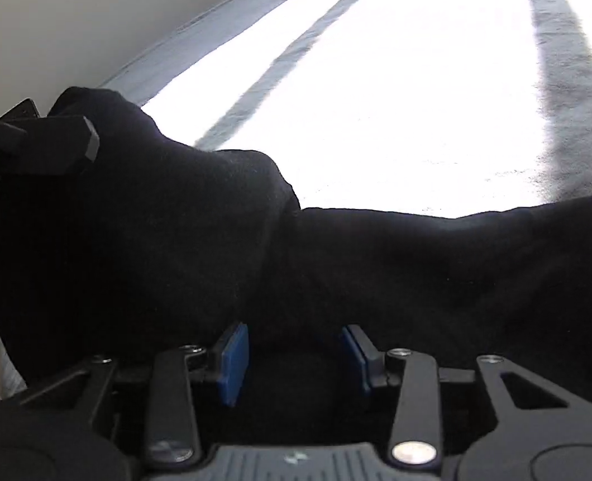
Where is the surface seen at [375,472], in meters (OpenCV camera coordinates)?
(0.011, 0.033, 0.052)

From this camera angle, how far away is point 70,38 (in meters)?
1.42

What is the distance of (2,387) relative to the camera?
0.27 meters

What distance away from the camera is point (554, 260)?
13.0 cm

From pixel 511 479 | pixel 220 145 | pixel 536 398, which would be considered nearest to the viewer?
pixel 511 479

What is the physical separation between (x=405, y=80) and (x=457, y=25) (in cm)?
14.0

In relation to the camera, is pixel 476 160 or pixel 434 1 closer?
pixel 476 160

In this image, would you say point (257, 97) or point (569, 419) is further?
point (257, 97)

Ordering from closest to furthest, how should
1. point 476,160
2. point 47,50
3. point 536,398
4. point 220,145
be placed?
1. point 536,398
2. point 476,160
3. point 220,145
4. point 47,50

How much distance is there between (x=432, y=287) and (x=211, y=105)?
44.5cm

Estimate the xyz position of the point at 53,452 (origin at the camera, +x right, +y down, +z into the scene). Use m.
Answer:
(-0.038, 0.034, 0.051)

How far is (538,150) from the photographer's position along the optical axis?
224 millimetres

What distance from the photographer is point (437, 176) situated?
0.24 meters

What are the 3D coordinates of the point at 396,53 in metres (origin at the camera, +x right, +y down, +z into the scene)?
(0.108, -0.201, 0.407)

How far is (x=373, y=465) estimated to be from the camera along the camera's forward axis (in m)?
0.05

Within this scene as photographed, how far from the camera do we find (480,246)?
0.15m

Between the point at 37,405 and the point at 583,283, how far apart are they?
0.530 feet

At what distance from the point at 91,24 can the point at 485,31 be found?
66.95 inches

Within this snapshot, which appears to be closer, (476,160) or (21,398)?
(21,398)

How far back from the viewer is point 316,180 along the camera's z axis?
0.29 meters

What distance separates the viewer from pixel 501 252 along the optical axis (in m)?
0.14

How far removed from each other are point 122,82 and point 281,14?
442 millimetres

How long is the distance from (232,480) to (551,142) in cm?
26.1
